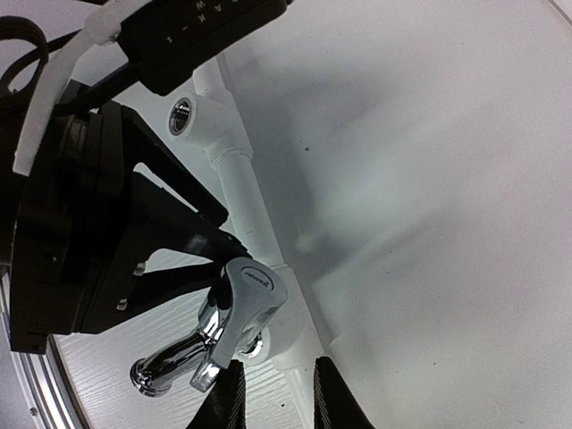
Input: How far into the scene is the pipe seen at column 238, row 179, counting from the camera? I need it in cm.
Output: Looks like 21.9 cm.
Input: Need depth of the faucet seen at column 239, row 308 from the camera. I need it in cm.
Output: Approximately 11.6 cm.
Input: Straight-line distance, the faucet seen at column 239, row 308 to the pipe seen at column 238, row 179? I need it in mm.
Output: About 122 mm, straight-line.
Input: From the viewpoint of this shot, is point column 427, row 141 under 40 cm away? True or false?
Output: true
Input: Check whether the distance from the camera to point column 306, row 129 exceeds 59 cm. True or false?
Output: false
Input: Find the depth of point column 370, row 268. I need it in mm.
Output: Approximately 207 mm.
